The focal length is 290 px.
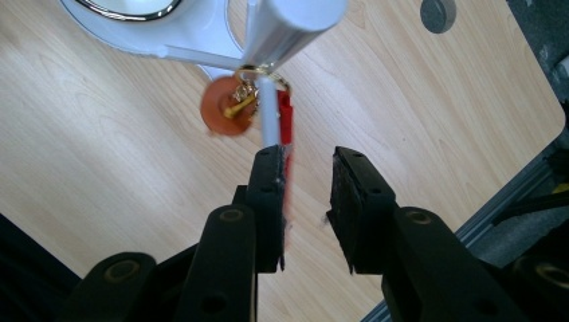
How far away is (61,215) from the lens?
308mm

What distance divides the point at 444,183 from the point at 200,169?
31.5 centimetres

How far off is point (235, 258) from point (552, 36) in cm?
159.5

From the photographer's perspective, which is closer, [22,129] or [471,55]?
[22,129]

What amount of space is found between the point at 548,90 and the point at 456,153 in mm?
155

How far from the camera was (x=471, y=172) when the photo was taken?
1.289 ft

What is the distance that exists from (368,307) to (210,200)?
0.262m

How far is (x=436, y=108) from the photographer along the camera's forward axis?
14.46 inches

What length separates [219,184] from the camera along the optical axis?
1.085 feet

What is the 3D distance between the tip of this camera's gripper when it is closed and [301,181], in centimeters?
23.8

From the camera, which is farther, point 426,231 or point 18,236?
point 18,236

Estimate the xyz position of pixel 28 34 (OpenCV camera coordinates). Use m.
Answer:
(-0.243, -0.121, 0.277)

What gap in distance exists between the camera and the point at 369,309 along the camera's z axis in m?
0.398

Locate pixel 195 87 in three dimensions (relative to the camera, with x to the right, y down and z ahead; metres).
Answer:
(-0.095, -0.078, 0.310)

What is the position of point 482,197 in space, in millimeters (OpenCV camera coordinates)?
(276, 52, 403)

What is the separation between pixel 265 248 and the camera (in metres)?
0.080

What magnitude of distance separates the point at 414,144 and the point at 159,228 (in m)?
0.323

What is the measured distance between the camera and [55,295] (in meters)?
0.355

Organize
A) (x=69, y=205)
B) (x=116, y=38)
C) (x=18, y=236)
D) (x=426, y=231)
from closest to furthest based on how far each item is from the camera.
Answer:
(x=426, y=231)
(x=116, y=38)
(x=69, y=205)
(x=18, y=236)

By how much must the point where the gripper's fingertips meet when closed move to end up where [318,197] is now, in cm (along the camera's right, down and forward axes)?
(3.3, 3.9, 24.4)

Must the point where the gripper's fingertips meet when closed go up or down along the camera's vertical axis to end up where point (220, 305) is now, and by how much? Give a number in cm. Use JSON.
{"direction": "down", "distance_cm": 1.7}

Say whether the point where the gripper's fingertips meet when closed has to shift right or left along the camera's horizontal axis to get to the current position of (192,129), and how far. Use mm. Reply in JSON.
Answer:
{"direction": "left", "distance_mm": 108}

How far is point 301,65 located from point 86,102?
0.228 metres

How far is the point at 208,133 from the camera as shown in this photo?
32.0 cm

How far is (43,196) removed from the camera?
30.1 centimetres

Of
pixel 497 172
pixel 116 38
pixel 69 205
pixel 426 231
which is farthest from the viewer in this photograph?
pixel 497 172
